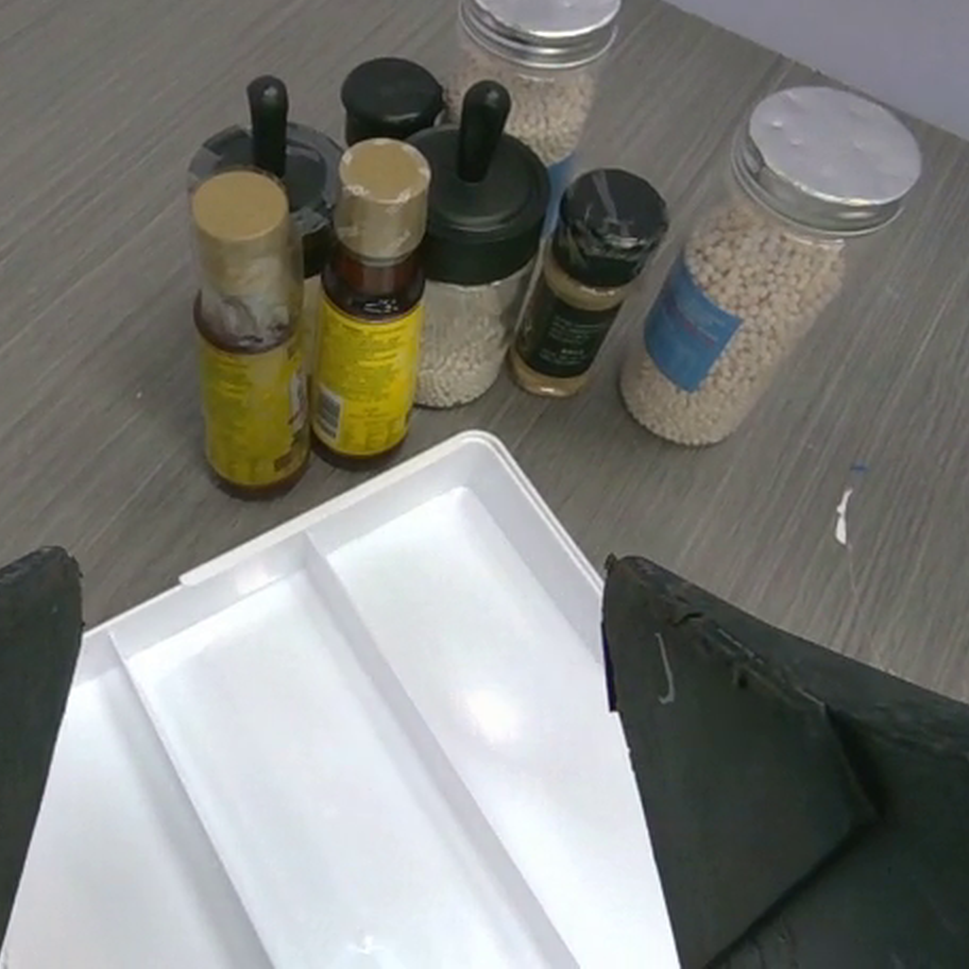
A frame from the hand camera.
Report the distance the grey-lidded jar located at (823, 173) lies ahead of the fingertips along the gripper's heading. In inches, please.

6.9 in forward.

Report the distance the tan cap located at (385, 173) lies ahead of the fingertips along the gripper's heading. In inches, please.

6.5 in forward.

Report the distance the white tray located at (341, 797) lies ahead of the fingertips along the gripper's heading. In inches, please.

1.5 in forward.

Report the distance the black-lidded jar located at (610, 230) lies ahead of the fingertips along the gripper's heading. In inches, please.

7.8 in forward.

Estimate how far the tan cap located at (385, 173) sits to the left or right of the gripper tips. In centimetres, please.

Probably 1.1 cm right.

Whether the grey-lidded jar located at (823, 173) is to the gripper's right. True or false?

True

